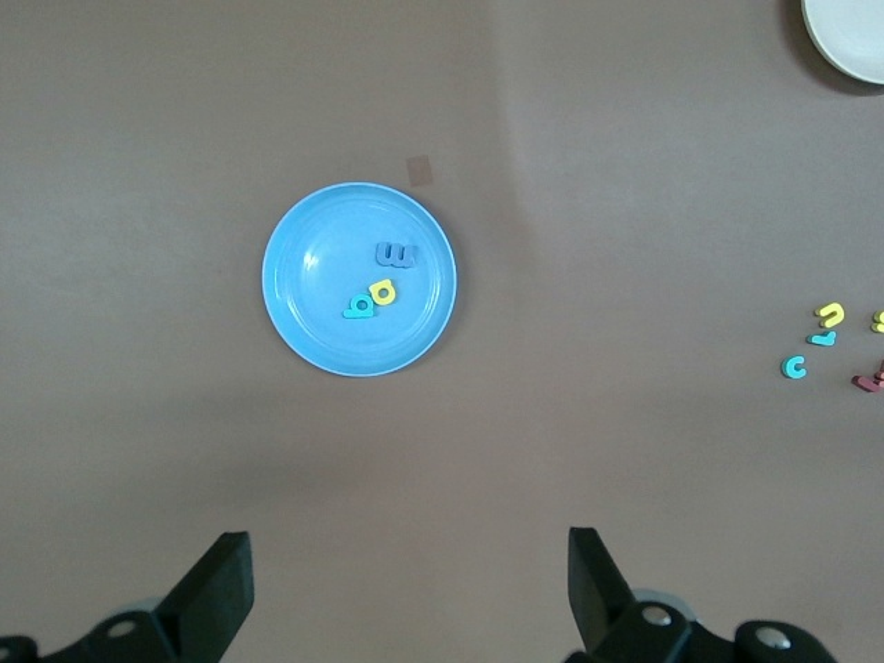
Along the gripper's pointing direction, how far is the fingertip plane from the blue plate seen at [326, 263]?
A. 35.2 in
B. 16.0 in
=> B
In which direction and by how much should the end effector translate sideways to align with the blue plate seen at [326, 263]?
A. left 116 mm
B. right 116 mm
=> A
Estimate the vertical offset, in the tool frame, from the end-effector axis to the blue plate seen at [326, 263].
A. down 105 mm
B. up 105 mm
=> B
